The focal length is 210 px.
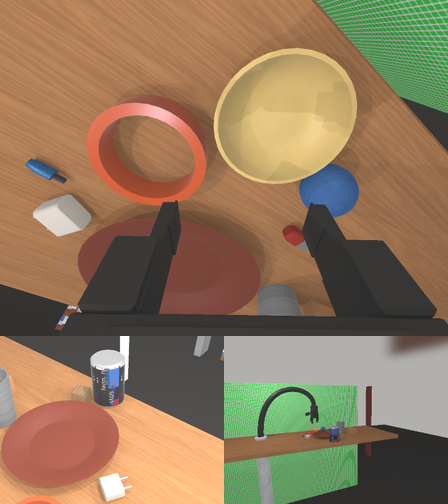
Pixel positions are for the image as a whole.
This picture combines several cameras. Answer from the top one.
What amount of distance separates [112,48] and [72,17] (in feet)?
0.091

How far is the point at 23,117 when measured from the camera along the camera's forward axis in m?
0.174

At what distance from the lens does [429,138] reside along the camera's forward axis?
177mm

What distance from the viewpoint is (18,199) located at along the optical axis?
0.734 feet

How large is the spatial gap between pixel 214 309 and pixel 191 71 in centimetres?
32.2

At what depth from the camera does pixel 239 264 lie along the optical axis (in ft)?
0.833

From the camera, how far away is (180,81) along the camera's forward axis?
0.514 ft

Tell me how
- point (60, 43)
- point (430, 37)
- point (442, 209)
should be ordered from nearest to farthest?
1. point (60, 43)
2. point (442, 209)
3. point (430, 37)

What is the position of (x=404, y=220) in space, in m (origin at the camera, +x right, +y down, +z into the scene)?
(0.198, 0.058, 0.229)

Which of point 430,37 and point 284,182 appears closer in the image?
point 284,182

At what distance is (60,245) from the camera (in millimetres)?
264

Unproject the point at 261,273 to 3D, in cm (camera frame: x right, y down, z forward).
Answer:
(5.2, 14.7, 28.8)

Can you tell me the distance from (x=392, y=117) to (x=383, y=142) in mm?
22

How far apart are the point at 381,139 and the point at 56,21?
0.260 metres

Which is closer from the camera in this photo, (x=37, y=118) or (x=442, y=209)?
(x=37, y=118)

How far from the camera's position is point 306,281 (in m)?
0.295

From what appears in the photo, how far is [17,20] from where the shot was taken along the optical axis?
138 mm
